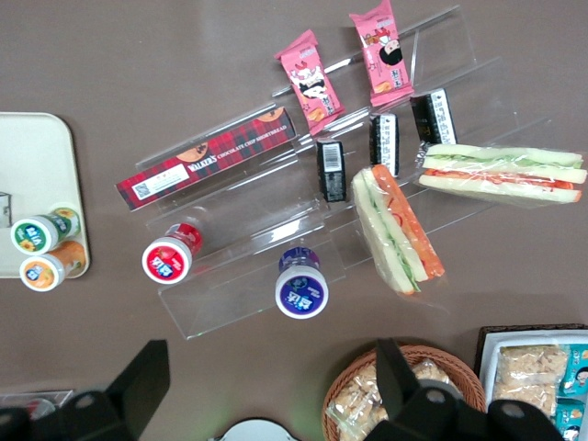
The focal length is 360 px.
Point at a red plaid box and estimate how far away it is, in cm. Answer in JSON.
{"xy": [209, 157], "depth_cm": 44.9}
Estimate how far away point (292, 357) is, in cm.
65.4
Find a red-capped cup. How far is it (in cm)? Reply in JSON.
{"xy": [168, 260], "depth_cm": 41.5}
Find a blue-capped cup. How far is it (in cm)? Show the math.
Position in the image: (302, 285)
Edges: (276, 282), (326, 282)
Size in the image = 326 − 276 = 50 px
True size ≈ 5.2 cm
Depth = focal length × true size ÷ size in the image = 360 × 5.2 ÷ 50 = 37.4 cm
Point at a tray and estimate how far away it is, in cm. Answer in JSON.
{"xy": [32, 175], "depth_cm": 55.0}
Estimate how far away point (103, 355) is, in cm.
64.1
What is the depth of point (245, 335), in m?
0.640
